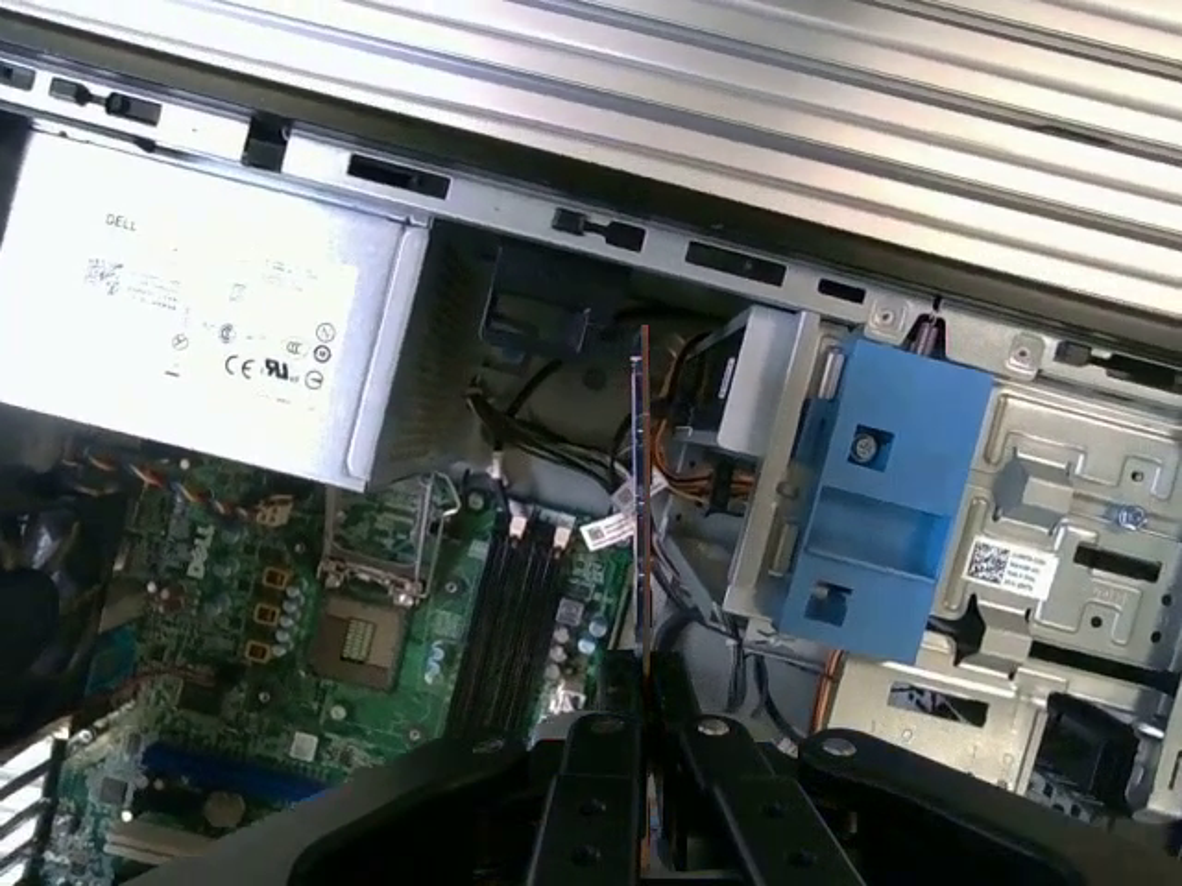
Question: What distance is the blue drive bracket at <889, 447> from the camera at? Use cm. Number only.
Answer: 19.5

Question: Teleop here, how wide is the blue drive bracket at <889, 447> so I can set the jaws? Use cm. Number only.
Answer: 4.0

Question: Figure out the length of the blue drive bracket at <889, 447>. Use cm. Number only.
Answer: 8.1

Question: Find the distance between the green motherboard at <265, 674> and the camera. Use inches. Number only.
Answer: 13.8

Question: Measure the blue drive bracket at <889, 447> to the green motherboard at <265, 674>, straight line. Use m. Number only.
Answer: 0.305

